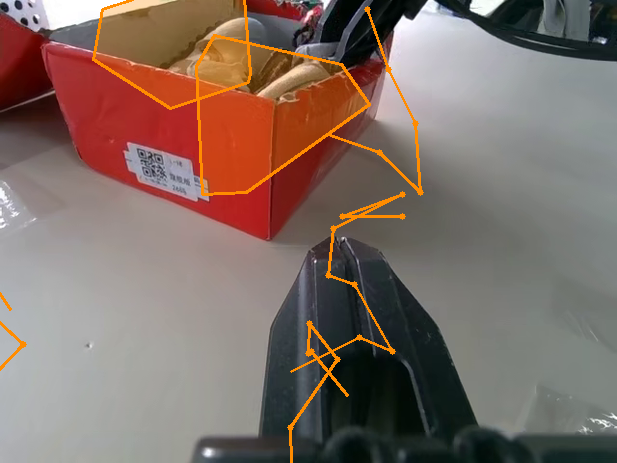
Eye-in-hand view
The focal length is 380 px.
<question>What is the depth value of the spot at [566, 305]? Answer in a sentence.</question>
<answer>The depth of the spot at [566, 305] is 0.184m.</answer>
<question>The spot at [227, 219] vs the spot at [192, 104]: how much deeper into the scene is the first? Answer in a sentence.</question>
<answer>With the spot at [192, 104] set to zero depth, the spot at [227, 219] sits at 0.034m.</answer>
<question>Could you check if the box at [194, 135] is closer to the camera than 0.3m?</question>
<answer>Yes.</answer>
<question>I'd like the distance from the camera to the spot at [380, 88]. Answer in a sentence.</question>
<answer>In camera coordinates, the spot at [380, 88] has a depth of 0.282m.</answer>
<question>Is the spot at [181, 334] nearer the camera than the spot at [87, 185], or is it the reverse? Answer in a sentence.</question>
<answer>From the camera's viewpoint, the closer of the spot at [181, 334] and the spot at [87, 185] is the spot at [181, 334].</answer>
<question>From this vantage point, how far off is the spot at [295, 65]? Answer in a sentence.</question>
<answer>Measured from the camera, the spot at [295, 65] is 0.227m away.</answer>
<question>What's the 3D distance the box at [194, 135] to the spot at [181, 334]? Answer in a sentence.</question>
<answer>The segment joining the box at [194, 135] and the spot at [181, 334] has a length of 0.089m.</answer>
